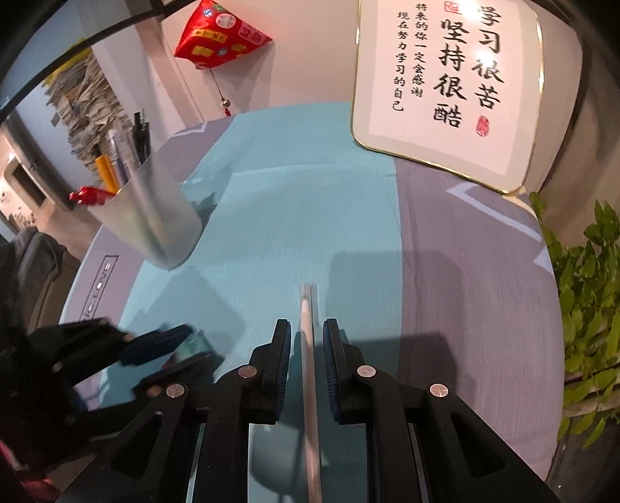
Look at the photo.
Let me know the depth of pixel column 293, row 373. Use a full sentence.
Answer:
In camera coordinates, pixel column 293, row 373 has a depth of 0.139 m.
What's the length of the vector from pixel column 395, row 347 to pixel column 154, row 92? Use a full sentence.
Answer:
The distance separating pixel column 395, row 347 and pixel column 154, row 92 is roughly 0.796 m.
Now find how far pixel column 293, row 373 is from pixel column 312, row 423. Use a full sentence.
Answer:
The actual distance between pixel column 312, row 423 and pixel column 293, row 373 is close to 0.035 m.
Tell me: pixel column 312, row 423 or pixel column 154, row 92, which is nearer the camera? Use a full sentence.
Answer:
Pixel column 312, row 423 and pixel column 154, row 92 differ in depth, and the closer of them is pixel column 312, row 423.
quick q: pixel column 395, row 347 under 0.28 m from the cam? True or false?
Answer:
True
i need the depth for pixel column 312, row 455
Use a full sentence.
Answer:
By my estimate, pixel column 312, row 455 is 0.106 m from the camera.
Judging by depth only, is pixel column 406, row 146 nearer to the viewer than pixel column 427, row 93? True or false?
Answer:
False
